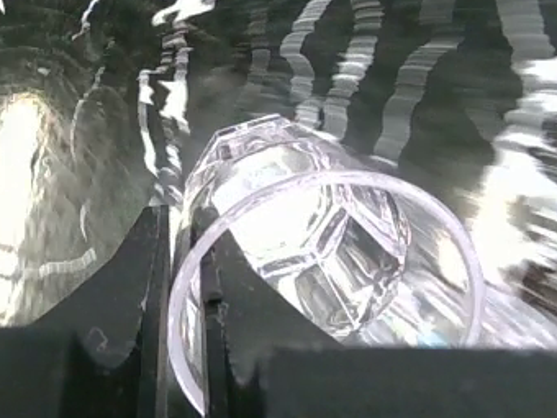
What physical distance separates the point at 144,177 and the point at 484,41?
15.5 centimetres

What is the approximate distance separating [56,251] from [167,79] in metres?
0.089

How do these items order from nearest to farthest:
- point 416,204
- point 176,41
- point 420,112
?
1. point 416,204
2. point 176,41
3. point 420,112

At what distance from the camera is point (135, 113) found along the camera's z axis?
0.261 meters

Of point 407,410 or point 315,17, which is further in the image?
point 315,17

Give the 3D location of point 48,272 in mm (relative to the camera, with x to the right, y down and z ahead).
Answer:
(-101, 28, 273)

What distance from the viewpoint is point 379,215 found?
0.152 m

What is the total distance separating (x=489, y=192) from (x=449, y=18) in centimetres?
7.8

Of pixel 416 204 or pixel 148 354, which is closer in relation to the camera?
pixel 148 354

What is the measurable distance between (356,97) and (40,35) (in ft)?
0.443

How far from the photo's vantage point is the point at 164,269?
0.119 m

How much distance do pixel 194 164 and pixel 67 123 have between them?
56 mm

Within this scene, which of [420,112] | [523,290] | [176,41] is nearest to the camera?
[176,41]

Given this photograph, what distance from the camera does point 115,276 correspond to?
9.9 centimetres

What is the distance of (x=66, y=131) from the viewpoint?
10.18 inches

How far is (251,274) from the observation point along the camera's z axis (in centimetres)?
10.4

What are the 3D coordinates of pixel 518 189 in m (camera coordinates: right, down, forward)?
(0.105, -0.010, 0.297)

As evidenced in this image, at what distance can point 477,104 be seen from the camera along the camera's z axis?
0.284 meters

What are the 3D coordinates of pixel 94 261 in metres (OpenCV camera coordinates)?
(-0.081, 0.023, 0.275)

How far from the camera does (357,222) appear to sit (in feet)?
0.500

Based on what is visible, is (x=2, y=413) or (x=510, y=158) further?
(x=510, y=158)

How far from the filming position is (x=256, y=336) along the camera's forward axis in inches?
3.11

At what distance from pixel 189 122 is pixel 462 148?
12.0 centimetres
